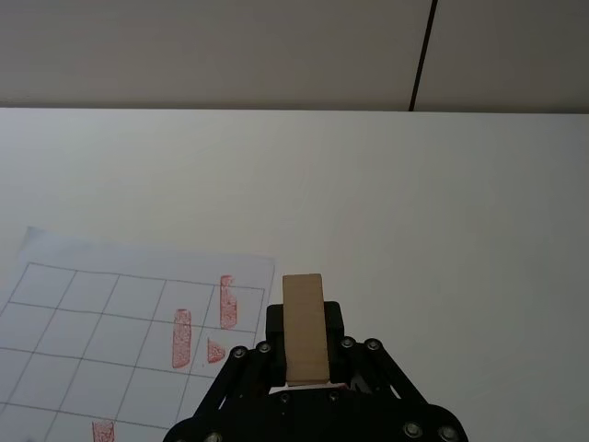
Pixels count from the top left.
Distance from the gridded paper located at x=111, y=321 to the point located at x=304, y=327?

0.176 meters

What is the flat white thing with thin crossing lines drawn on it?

A sheet of gridded paper

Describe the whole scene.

A black robot gripper reaches in from the bottom of the view and holds a tan, wood-like rectangular block. To its left, a white sheet with a hand-drawn grid and several red printed marks lies on a white table. The rest of the table is empty, and a plain greyish wall or panel with a dark vertical seam is behind it.

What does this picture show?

A black gripper holds a light brown block over a white table, beside a sheet of gridded paper with red marks.

